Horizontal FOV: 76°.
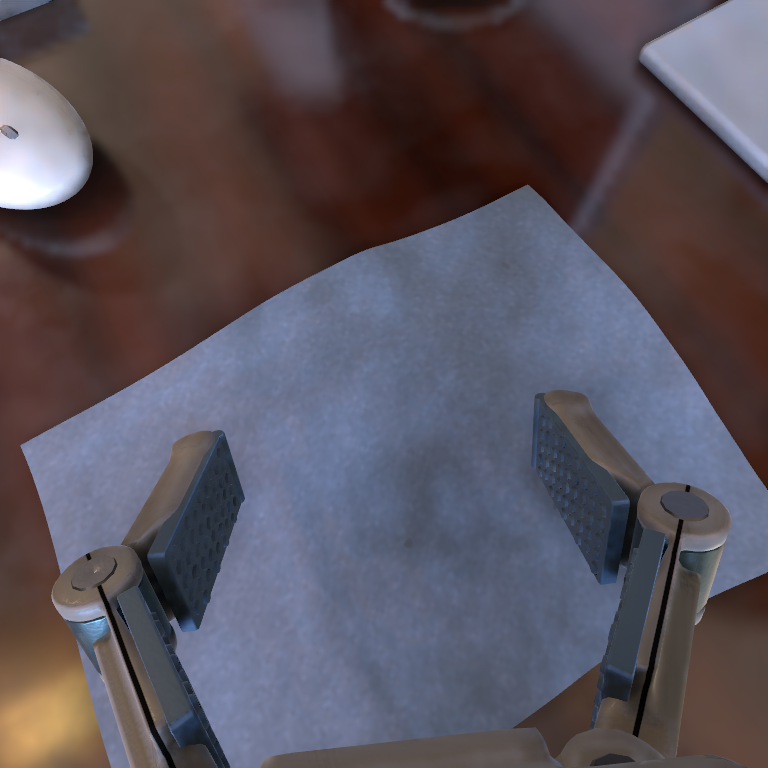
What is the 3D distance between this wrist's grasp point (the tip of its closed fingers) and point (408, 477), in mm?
35

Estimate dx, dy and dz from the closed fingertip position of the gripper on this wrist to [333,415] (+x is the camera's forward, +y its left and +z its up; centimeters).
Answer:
(3.9, 1.8, 0.9)

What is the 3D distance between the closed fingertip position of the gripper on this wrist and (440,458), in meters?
0.04

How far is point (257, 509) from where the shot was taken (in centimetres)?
16.6

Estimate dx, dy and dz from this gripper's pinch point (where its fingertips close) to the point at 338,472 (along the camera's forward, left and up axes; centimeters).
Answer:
(3.3, 1.6, -1.0)

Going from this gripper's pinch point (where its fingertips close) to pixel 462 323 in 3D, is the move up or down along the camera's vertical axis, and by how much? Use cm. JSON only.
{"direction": "up", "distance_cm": 4.3}

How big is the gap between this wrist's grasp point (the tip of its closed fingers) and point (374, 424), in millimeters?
38

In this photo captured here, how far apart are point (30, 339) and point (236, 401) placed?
0.288 ft

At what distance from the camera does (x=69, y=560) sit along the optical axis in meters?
0.16

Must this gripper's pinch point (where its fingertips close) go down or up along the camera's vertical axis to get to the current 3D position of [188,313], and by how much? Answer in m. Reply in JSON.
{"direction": "up", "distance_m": 0.047}

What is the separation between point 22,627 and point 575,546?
181mm

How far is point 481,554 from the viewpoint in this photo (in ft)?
0.52

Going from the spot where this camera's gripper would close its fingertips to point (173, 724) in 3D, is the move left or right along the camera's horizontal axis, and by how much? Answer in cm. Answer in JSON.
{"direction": "left", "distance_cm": 2.9}

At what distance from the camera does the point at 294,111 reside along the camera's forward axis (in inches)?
8.58

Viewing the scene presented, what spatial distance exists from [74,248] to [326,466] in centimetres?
14.0

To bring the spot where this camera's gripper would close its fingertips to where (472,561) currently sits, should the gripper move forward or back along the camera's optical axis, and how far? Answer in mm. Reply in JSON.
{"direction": "forward", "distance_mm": 22}

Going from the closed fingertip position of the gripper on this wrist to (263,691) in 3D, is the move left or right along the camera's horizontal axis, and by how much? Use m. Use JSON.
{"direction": "left", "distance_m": 0.037}

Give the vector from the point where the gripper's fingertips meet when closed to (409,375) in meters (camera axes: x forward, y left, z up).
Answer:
(0.043, -0.009, 0.023)

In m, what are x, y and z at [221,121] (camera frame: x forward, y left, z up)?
(0.218, 0.072, 0.117)

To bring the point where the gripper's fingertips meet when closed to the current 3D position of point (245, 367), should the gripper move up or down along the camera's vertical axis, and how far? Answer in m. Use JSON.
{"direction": "up", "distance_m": 0.026}
